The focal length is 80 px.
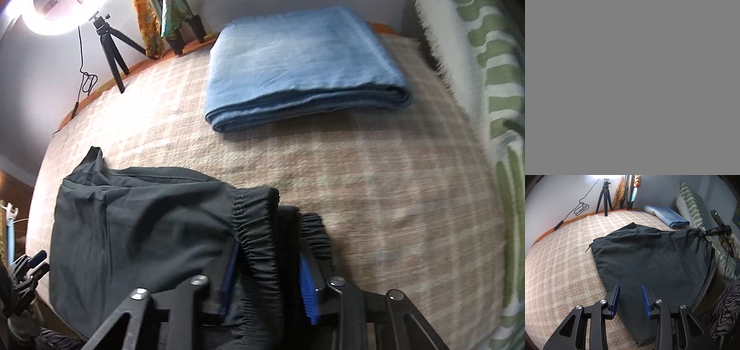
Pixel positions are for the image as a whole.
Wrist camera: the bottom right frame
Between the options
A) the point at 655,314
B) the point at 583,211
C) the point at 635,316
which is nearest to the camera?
the point at 655,314

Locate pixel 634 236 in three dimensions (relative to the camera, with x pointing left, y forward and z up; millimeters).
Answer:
(-9, 210, 74)

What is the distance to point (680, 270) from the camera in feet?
0.59

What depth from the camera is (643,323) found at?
10.8cm

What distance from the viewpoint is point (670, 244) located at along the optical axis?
8.91 inches

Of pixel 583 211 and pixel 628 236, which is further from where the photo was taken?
pixel 583 211

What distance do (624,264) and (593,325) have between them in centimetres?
13.8

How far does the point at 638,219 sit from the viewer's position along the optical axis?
34.6 cm

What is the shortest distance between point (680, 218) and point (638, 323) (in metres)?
0.57

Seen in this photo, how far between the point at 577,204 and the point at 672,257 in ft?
1.69

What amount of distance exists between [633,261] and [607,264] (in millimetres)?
55

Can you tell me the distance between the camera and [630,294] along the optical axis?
5.38 inches

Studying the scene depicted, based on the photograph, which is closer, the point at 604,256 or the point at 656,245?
the point at 604,256

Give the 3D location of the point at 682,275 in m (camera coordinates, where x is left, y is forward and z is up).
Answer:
(-0.124, 0.173, -0.025)

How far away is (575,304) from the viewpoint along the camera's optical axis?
0.12 meters

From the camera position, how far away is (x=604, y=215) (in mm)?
347

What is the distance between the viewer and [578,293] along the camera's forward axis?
13.3 cm
